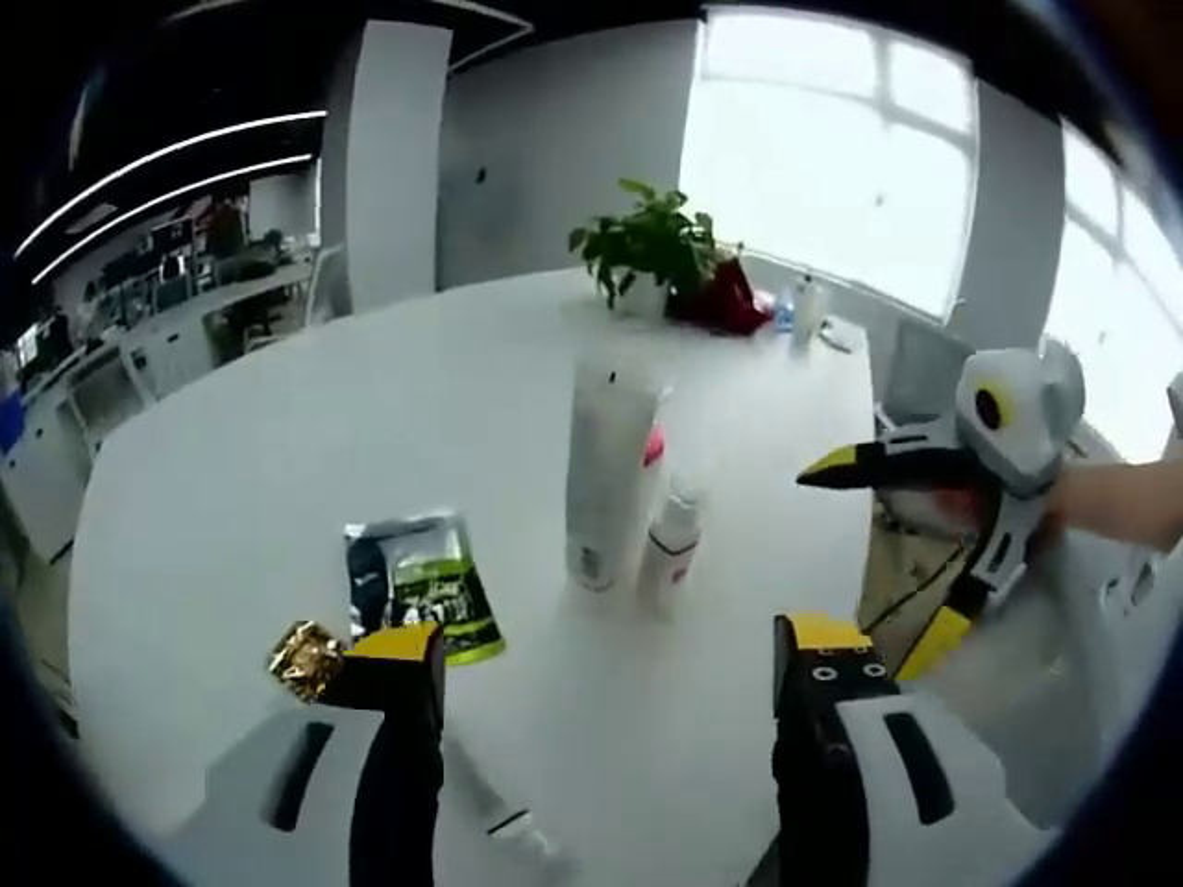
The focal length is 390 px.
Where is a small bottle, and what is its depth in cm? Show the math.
Position in the image: (675, 531)
Opposite edges: (650, 530), (695, 548)
Apparent size = √((695 - 650)² + (548 - 530)²) = 48 px
True size ≈ 3.2 cm
Depth = focal length · true size / apparent size = 390 · 3.2 / 48 = 26.0 cm
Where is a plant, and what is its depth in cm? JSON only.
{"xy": [658, 241], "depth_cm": 80.9}
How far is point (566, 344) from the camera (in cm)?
74.4
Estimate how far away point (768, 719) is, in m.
0.212
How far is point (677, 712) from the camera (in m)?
0.220
